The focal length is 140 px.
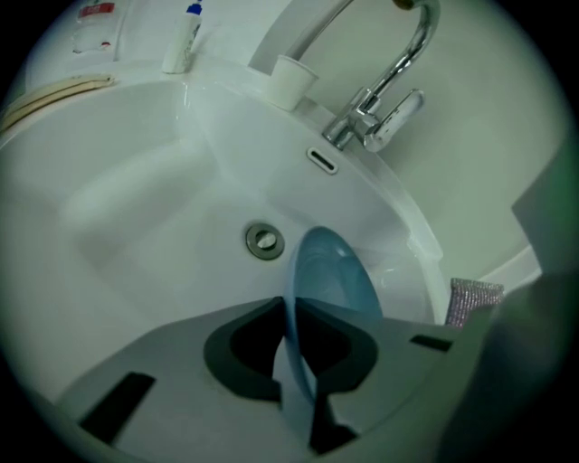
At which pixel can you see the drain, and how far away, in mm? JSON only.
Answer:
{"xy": [264, 241], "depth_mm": 213}

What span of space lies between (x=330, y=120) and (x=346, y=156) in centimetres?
9.2

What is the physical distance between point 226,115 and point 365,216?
0.289 meters

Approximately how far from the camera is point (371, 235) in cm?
24.2

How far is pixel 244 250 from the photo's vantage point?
7.69 inches

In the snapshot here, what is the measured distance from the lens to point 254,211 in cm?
22.8

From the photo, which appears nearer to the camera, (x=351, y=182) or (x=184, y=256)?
(x=184, y=256)

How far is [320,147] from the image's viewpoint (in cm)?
18.0

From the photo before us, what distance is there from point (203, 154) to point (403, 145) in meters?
0.509

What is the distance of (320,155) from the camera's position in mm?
186

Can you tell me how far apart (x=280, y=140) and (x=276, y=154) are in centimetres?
2.1

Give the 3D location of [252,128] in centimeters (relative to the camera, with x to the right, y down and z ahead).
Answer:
(-5.4, -15.6, 17.7)

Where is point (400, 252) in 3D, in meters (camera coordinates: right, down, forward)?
(0.241, 0.047, 0.244)

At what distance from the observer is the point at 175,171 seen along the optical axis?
170mm

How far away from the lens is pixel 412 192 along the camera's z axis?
13.34 inches

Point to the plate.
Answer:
(325, 281)

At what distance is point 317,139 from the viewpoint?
0.176m

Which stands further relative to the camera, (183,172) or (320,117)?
(320,117)

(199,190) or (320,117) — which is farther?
(320,117)
